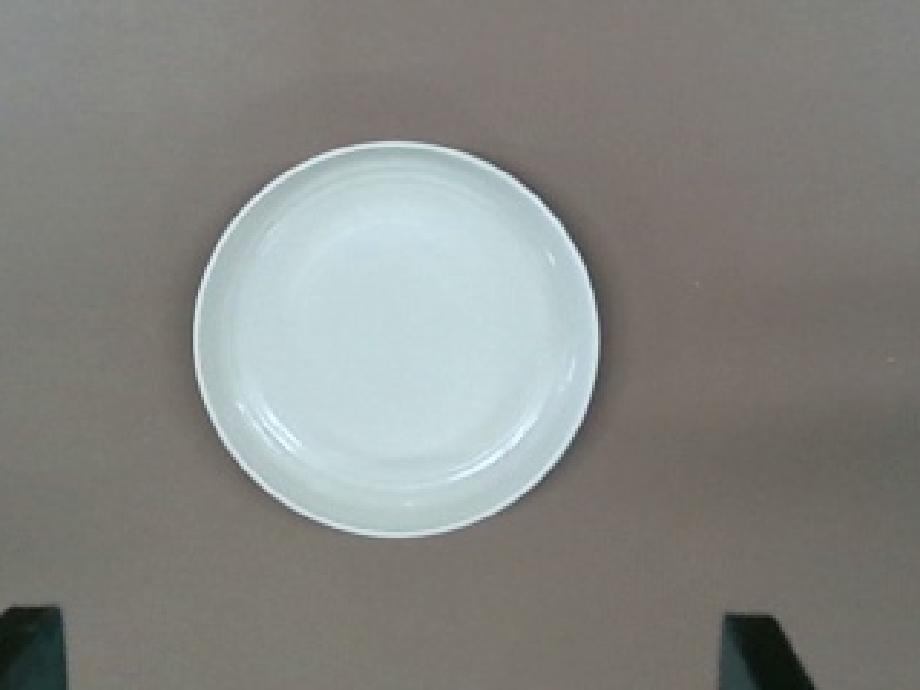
### How wide must the gripper open to fit around the beige plate (cm)?
Around 20.0 centimetres

### What is the depth value of the beige plate (cm)?
Around 56.5 centimetres

